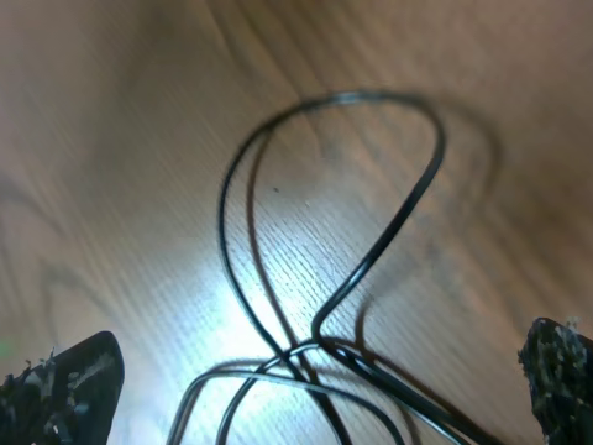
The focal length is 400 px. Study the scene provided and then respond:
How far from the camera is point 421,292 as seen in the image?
0.21m

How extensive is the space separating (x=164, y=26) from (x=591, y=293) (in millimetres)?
288

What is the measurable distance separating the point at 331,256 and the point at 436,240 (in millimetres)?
57

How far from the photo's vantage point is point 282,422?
23.7 centimetres

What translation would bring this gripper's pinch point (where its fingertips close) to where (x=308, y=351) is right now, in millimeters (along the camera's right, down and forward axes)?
(3, 40, 135)

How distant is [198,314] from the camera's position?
258 millimetres

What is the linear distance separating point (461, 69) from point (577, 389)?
166 mm

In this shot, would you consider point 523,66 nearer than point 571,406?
No

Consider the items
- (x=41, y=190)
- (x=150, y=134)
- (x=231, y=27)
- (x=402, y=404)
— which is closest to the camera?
(x=402, y=404)

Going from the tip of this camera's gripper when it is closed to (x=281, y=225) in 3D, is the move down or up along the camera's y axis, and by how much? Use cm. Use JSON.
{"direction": "up", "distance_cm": 3.3}

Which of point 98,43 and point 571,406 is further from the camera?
point 98,43

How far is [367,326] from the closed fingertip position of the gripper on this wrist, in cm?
12.9

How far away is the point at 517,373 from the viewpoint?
18.9cm

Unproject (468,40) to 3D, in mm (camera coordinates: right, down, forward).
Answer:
(86, -91, 195)

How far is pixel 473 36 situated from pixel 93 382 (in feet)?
0.69

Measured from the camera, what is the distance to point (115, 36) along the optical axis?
0.28m

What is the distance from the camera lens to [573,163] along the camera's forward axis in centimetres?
17.9

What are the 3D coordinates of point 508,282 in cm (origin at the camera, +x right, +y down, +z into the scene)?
(10.3, 2.9, 19.0)

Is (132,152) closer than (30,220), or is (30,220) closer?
(132,152)

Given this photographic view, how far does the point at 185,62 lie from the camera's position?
0.26 metres

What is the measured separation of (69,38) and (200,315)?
22.5 cm

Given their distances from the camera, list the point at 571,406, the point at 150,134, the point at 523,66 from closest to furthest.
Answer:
the point at 571,406
the point at 523,66
the point at 150,134

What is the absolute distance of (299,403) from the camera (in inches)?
9.15

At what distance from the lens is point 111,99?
0.28 meters

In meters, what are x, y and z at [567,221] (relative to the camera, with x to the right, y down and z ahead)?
(0.126, 0.000, 0.180)

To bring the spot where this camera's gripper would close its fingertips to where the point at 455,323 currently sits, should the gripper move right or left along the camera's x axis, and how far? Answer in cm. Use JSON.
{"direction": "right", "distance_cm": 7.7}

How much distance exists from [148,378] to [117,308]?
0.05m
